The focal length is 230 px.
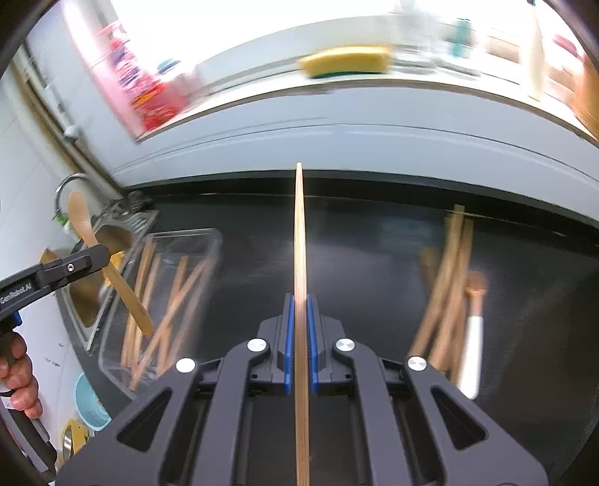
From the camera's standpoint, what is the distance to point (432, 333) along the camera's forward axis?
197 mm

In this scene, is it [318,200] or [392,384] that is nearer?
[392,384]

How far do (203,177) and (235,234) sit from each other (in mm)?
166

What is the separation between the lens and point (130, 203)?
1.612ft

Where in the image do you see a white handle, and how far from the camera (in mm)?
[472, 337], 177 mm

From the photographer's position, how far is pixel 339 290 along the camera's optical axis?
26.4cm

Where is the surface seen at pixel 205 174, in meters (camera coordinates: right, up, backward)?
(-0.190, 0.145, -0.429)

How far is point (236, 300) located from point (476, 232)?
0.337m

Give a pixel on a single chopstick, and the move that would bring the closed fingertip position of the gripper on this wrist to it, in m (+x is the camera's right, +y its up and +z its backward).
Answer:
(300,239), offset (0.000, 0.040, -0.019)

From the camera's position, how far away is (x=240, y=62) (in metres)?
0.279

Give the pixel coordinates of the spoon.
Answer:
[88,228]

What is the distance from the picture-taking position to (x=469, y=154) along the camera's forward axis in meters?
0.210

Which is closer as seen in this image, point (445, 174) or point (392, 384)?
point (392, 384)

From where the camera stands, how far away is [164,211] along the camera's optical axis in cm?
48.2

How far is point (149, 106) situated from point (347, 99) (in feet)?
1.219

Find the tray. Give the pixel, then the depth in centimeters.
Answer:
(210, 239), 32.2 centimeters

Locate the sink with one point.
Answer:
[88,295]

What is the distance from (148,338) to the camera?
29.2 cm

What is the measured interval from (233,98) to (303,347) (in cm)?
32.6

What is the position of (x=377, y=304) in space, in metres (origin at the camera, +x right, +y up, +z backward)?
(0.088, -0.065, -0.241)

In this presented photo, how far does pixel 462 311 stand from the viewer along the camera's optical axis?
7.79 inches

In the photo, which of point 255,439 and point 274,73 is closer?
point 255,439
